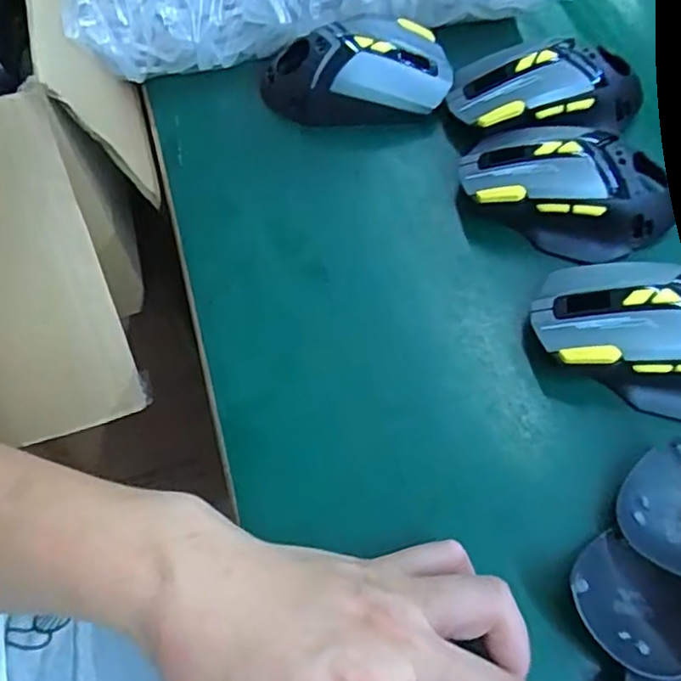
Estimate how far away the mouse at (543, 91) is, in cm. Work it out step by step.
Edges: (446, 96), (642, 97)
True size ~ 12.0 cm
Apparent size = sqrt((642 - 446)**2 + (97 - 96)**2) = 196 px
Focal length ~ 640 px
Distance from the camera = focal length * true size / apparent size = 640 * 12.0 / 196 = 39.2 cm
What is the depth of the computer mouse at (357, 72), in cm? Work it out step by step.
Edges: (260, 83), (453, 72)
True size ~ 12.4 cm
Apparent size = sqrt((453 - 260)**2 + (83 - 72)**2) = 193 px
Distance from the camera = focal length * true size / apparent size = 640 * 12.4 / 193 = 41.1 cm
